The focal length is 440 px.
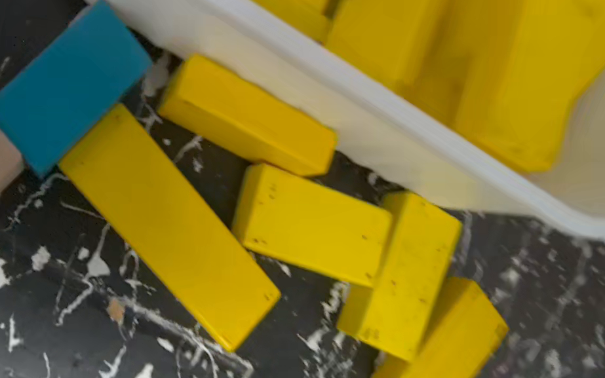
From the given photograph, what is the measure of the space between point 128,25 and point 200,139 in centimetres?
4.6

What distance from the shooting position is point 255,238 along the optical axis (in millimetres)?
163

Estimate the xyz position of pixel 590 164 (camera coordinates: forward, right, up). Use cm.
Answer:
(19.0, 9.2, 0.6)

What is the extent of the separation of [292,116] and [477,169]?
54 mm

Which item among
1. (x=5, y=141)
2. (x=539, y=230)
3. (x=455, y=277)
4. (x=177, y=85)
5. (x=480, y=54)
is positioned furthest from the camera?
(x=539, y=230)

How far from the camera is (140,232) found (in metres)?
0.140

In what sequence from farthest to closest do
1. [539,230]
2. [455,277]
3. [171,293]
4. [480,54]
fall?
[539,230] → [455,277] → [480,54] → [171,293]

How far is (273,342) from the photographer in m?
0.181

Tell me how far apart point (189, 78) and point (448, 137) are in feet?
0.244

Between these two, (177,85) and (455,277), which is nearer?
(177,85)

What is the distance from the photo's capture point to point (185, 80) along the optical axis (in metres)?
0.137

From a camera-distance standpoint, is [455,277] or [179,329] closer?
[179,329]

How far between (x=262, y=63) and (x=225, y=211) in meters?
0.062

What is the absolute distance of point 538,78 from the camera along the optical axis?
0.175m

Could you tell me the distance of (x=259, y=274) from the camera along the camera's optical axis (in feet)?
0.536

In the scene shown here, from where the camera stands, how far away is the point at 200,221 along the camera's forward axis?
0.152 meters

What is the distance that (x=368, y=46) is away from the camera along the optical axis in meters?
0.171

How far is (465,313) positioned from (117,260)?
5.84 inches

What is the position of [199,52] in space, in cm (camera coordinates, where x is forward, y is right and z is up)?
(13.8, -3.2, 4.0)

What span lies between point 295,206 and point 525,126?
0.240ft

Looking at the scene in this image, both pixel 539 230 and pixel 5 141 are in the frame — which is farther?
pixel 539 230

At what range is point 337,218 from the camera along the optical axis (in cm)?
18.1

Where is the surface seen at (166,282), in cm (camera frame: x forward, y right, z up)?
(14.4, -4.6, -3.0)
